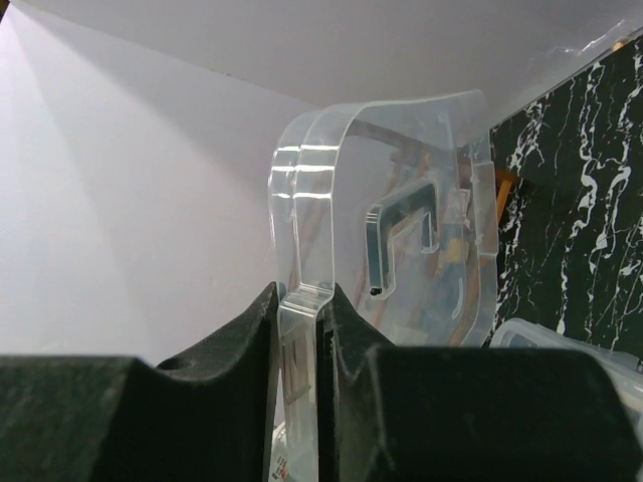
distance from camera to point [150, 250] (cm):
76.3
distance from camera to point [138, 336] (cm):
74.6
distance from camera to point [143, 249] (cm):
76.1
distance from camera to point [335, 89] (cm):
79.4
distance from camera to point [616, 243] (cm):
41.0
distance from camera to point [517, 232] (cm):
57.0
